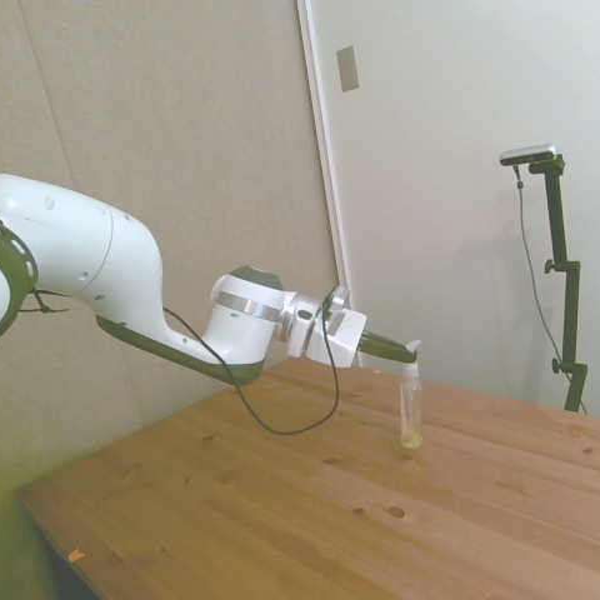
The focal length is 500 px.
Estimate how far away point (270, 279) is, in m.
0.735
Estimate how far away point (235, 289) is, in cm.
71.6
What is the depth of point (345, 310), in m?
0.920
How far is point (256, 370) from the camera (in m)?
0.735
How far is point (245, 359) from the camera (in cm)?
71.5
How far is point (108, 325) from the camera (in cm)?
57.6
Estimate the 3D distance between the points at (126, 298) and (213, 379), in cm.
20.0
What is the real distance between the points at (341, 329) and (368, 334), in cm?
5.9
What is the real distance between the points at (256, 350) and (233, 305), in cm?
7.4
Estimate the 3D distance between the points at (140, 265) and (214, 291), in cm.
25.1
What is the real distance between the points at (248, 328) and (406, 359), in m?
0.273
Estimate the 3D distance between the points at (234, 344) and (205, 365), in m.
0.050
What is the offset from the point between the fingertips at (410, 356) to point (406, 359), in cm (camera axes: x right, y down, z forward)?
-0.7, 0.3, -0.8
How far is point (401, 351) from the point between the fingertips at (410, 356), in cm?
2.2
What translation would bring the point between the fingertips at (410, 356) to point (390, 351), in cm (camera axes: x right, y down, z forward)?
-3.4, -1.0, -1.4
